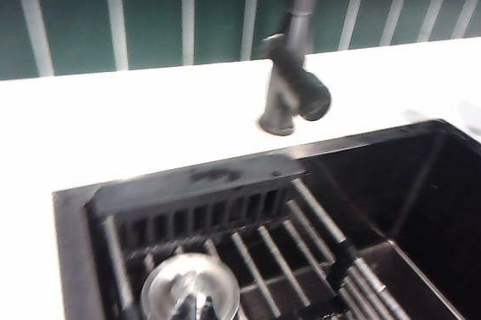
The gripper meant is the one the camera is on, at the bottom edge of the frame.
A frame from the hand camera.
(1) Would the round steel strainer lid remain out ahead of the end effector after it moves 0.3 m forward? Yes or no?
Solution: no
